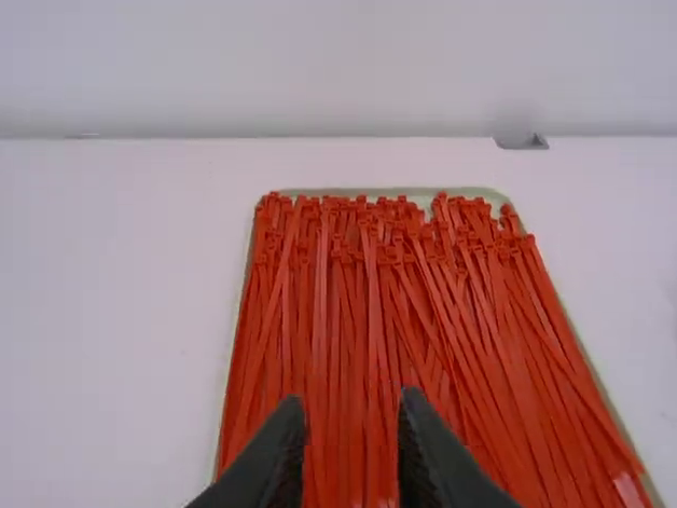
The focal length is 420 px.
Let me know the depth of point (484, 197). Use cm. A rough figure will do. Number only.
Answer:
44
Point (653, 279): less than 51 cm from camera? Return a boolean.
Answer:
true
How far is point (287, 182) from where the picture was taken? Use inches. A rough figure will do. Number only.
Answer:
18
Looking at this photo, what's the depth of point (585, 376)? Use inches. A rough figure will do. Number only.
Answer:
12
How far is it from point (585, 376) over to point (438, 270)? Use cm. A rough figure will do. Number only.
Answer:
13
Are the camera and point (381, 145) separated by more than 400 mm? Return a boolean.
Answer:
true
